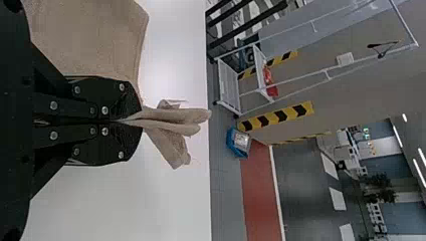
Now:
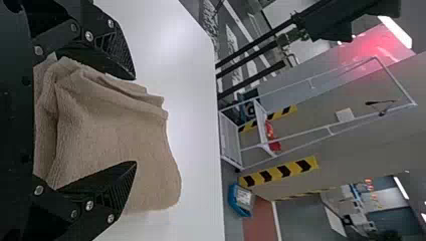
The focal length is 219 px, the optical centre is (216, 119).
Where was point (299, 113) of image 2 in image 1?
[299, 59]
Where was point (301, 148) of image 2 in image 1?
[298, 93]
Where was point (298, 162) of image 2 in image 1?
[295, 107]
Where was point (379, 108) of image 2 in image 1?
[379, 51]
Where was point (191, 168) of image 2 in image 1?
[176, 89]
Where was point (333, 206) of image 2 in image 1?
[328, 152]
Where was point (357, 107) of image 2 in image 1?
[358, 51]
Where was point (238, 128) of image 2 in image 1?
[238, 75]
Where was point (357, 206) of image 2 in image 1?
[352, 153]
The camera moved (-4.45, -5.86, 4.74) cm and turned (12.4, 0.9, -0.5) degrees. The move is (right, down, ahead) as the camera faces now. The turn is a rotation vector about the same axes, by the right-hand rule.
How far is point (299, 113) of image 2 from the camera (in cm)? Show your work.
Same point in image 1: (299, 59)
Lens distortion: small
With the camera's turn undone = (299, 59) rotated by (-12.4, -0.9, 0.5) degrees = (293, 109)
Parallax in x = 293 - 299 = -6 px, too small to triangulate
Estimated depth ~ 223.4 cm
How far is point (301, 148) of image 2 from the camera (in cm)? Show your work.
Same point in image 1: (298, 93)
Lens distortion: small
With the camera's turn undone = (298, 93) rotated by (-12.4, -0.9, 0.5) degrees = (294, 141)
Parallax in x = 294 - 301 = -7 px, too small to triangulate
Estimated depth ~ 203.7 cm
